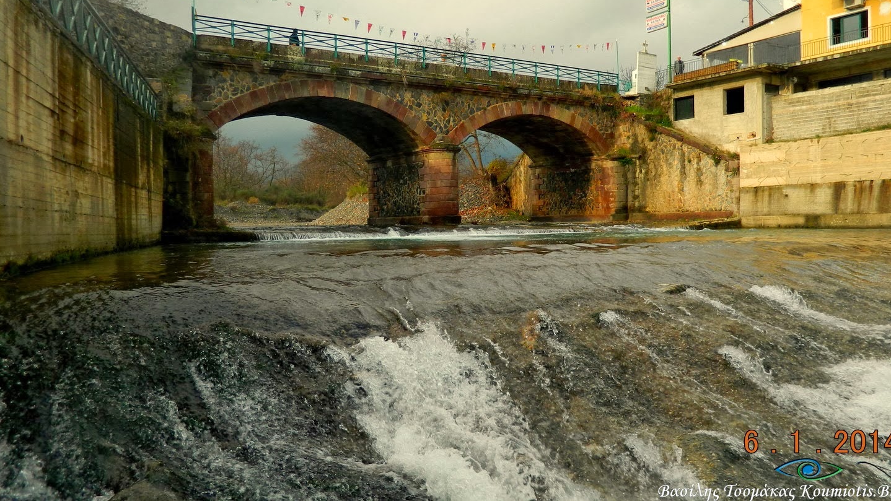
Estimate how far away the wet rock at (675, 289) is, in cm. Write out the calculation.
Edges: (662, 288), (690, 286)
Physical span ≈ 30.9 cm
Apparent span = √((690 - 662)² + (288 - 286)²) = 28 px
Focal length ≈ 620 px
Depth = focal length × physical span / apparent span = 620 × 30.9 / 28 = 684.2 cm
